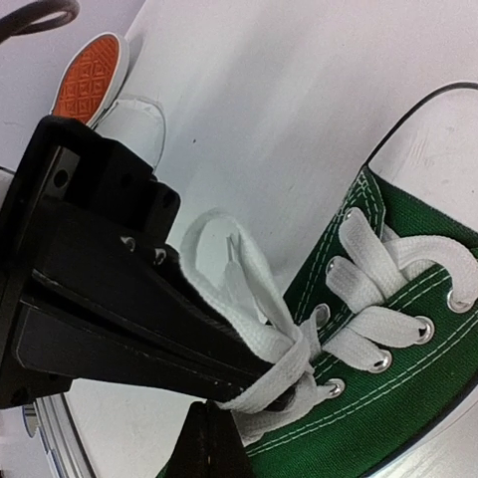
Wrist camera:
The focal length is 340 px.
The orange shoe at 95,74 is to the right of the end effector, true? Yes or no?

No.

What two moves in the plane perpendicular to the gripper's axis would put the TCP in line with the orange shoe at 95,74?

Shift 156 mm to the left and 103 mm up.

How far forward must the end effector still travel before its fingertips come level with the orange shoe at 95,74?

Around 402 mm to go.

